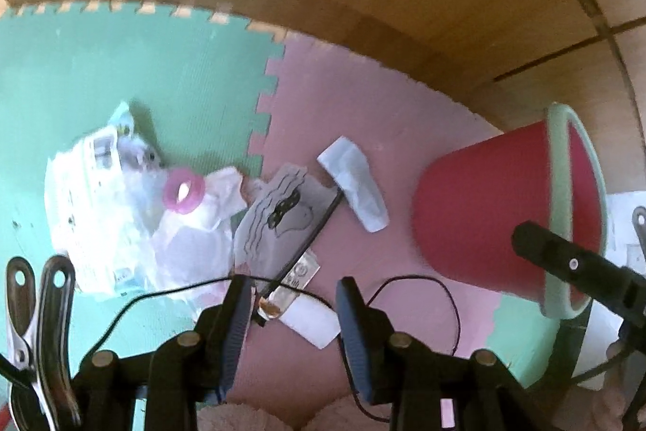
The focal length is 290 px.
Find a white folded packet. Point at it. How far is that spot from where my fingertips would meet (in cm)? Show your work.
Where the fingertips would meet: pixel (291, 285), depth ≈ 13.1 cm
White folded packet: pixel (353, 183), depth ≈ 35.4 cm
Forward = object depth - fingertip depth = 35.4 - 13.1 = 22.3 cm
Right of the fingertips ≈ 7.6 cm
Down from the fingertips ≈ -6.6 cm
Distance = sqrt(forward^2 + right^2 + down^2) = sqrt(22.3^2 + 7.6^2 + (-6.6)^2) = 24.5 cm
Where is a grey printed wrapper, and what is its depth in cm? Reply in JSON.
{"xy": [283, 211], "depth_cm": 31.1}
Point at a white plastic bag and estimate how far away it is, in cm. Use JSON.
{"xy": [83, 193], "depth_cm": 24.0}
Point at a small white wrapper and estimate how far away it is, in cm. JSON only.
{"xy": [310, 319], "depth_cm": 35.2}
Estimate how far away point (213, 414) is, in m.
0.28
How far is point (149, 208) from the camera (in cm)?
26.6
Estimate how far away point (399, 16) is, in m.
0.26
